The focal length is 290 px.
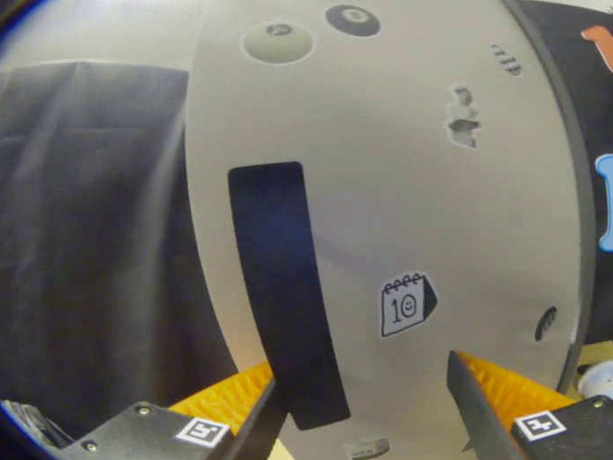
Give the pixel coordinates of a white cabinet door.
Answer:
(421, 181)

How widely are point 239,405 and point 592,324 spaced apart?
99.5cm

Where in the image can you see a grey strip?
(583, 181)

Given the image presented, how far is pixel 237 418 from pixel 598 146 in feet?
2.922

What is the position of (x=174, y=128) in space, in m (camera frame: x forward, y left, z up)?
(0.749, 0.402, 0.337)

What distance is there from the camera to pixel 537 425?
4.6 cm

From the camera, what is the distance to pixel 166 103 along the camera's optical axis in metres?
0.743

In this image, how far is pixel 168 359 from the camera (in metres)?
0.693

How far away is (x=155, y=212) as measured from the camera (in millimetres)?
722

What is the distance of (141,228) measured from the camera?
70.7 centimetres

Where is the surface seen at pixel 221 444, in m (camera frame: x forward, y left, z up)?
(0.063, 0.032, -0.072)

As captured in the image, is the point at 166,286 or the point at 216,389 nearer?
the point at 216,389

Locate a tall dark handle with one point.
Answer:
(286, 288)

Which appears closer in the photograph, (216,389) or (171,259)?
(216,389)

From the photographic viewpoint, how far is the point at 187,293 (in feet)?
2.416

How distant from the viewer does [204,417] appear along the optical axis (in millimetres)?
82

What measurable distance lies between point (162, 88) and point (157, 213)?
46.2 centimetres

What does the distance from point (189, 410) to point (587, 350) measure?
1016 millimetres

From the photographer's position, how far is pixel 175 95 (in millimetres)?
756

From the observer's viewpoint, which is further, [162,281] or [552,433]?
[162,281]
